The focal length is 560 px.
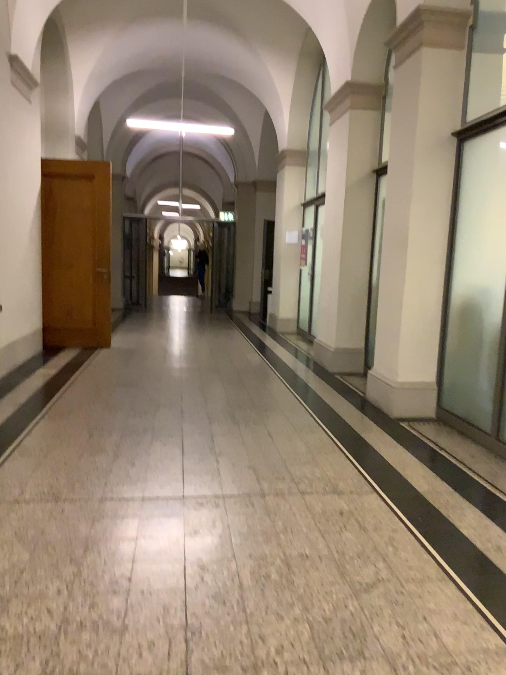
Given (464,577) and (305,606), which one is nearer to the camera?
(305,606)

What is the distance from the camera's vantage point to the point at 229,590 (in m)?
2.00

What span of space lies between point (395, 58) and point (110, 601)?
14.4 feet

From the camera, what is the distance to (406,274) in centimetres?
443

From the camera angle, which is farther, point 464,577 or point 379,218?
point 379,218

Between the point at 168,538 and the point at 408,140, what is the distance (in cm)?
348

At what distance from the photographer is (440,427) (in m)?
4.11

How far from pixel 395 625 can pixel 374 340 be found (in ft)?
10.7

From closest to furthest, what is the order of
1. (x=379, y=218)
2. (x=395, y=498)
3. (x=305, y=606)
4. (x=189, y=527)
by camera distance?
1. (x=305, y=606)
2. (x=189, y=527)
3. (x=395, y=498)
4. (x=379, y=218)

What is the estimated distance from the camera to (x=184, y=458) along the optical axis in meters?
3.28

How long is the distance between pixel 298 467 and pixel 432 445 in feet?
3.44

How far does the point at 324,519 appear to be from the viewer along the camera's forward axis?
2582mm

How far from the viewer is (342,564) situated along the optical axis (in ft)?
7.23

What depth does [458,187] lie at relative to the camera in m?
4.17

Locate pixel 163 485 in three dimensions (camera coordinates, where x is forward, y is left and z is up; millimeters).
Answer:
(2883, 457, -799)

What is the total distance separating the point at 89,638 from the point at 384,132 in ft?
14.0

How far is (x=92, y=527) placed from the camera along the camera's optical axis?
2400 millimetres

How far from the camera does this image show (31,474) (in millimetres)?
2961

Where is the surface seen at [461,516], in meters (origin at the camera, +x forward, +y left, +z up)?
(2.66, -1.00, -0.89)

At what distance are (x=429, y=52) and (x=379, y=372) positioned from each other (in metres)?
2.50

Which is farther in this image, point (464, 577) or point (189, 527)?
point (189, 527)

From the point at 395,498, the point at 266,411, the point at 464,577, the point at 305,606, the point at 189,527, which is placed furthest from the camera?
the point at 266,411

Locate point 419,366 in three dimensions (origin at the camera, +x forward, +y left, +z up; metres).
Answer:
(4.46, -1.33, -0.29)
